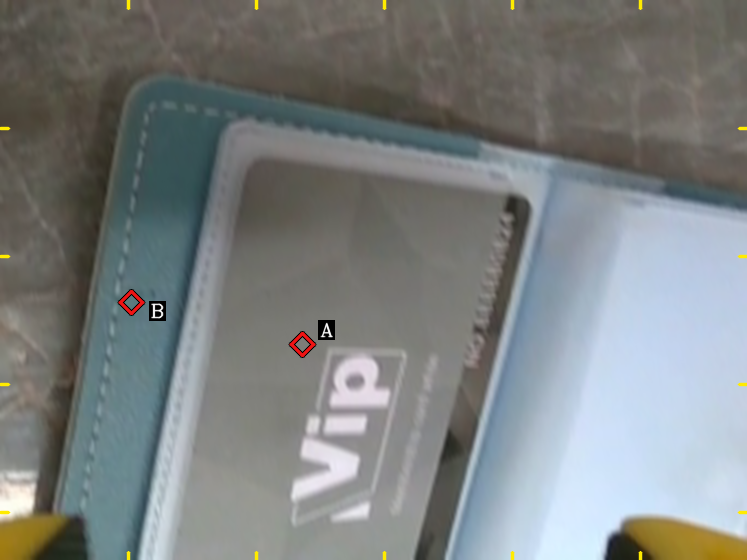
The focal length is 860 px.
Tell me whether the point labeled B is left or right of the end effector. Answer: Left.
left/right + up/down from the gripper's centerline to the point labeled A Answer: 0.007 m left, 0.000 m up.
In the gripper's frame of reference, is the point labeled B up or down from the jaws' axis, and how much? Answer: 0.012 m up.
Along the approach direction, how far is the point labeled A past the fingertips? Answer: 0.042 m.
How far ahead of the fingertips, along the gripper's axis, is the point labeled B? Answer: 0.034 m.
